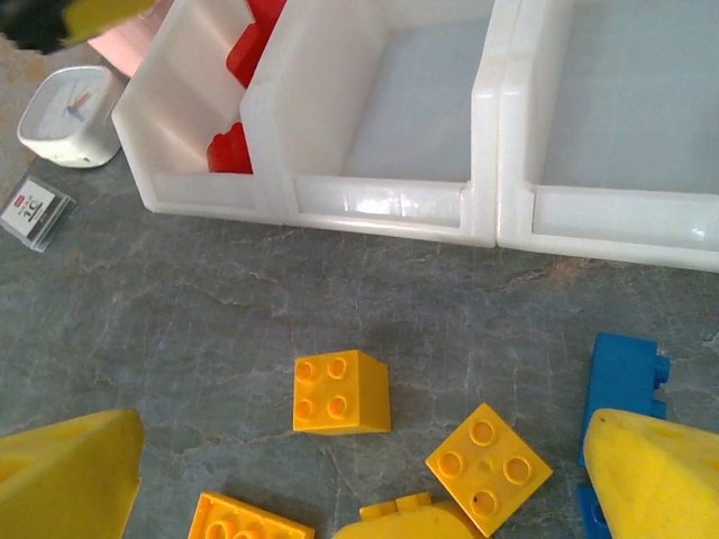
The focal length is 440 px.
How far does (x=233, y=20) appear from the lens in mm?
334

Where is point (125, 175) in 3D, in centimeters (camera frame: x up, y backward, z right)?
(8.0, -38.8, -21.3)

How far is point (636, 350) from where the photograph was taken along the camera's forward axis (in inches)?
6.11

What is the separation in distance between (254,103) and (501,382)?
0.180 metres

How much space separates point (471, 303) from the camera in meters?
0.219

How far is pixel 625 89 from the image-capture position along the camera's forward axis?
0.227 metres

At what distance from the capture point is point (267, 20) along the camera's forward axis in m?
0.301

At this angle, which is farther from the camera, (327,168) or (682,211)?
(327,168)

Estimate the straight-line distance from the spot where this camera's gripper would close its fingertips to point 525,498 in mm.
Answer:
86

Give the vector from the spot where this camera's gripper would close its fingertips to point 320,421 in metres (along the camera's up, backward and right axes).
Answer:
(-0.030, -0.091, -0.019)

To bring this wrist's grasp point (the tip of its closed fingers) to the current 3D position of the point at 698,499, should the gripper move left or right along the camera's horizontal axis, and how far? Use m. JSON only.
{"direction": "right", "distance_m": 0.049}

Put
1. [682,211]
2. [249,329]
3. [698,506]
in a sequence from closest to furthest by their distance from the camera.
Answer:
[698,506] < [682,211] < [249,329]

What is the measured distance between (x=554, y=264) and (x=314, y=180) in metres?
0.127

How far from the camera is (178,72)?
0.304m

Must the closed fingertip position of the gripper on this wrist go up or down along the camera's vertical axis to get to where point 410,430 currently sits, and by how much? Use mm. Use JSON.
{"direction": "down", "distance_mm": 42}

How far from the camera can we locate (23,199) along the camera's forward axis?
0.424 m

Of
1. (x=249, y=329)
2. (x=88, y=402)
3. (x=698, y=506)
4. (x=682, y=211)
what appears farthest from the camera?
(x=88, y=402)

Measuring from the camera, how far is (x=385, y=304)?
23.7 cm

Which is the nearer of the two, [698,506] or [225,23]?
[698,506]

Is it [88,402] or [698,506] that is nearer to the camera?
[698,506]

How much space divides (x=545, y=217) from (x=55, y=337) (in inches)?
14.21

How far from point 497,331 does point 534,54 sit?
119mm

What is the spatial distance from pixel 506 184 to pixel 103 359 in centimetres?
29.2

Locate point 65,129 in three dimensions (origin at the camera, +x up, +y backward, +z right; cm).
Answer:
(12.2, -39.1, -26.8)

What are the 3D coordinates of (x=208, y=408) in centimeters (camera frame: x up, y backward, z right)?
(-8.4, -25.7, -9.1)

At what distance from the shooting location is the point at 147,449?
0.263 metres

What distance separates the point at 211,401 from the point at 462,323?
0.502 ft
